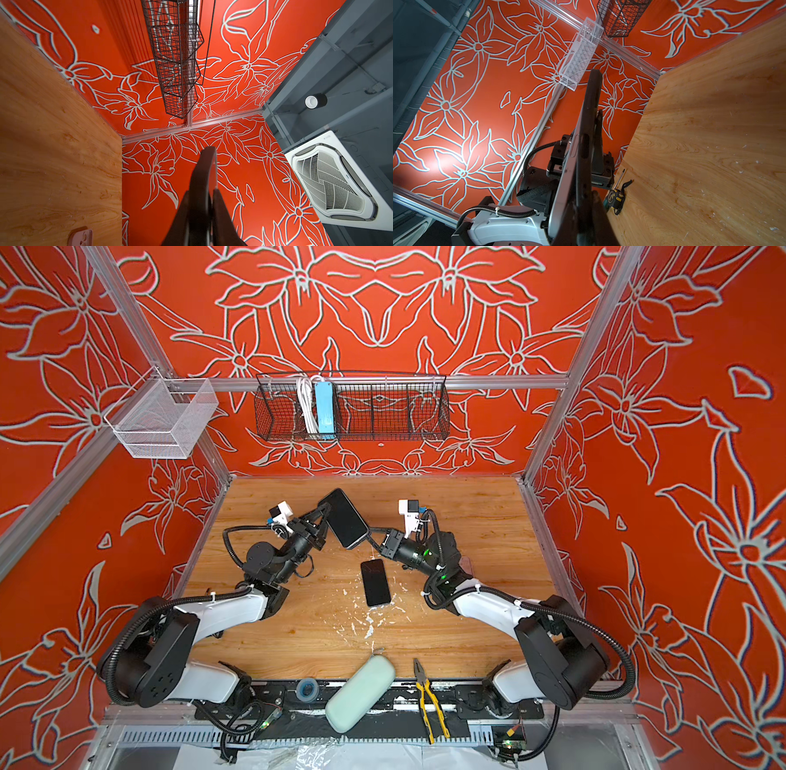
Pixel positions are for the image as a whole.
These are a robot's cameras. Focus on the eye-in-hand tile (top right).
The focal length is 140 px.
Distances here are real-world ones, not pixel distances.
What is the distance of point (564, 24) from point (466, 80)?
21.01 inches

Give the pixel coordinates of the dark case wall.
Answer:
(589, 111)

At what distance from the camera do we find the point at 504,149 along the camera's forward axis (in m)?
0.657

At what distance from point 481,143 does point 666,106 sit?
82.7 cm

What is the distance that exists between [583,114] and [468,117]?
0.773 m

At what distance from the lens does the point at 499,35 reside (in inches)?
26.18

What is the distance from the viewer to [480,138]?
64.5 cm

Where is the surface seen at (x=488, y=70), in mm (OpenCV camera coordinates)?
(-461, -214, 655)

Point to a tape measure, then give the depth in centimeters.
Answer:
(613,199), 51.8 centimeters

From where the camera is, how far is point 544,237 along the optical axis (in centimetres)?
25.5

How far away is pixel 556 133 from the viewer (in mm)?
690

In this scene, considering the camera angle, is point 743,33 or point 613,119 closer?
point 743,33

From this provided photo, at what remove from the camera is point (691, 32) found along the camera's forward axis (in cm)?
47.2

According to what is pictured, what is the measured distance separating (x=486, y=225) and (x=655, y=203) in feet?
1.348

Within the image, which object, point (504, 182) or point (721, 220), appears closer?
point (721, 220)

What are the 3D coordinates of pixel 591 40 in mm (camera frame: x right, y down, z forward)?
(28, -328, 619)

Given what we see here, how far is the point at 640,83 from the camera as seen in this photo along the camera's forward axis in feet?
2.463

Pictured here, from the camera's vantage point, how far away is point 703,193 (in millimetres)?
285

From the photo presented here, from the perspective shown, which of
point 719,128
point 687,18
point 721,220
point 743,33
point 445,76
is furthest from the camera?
point 445,76
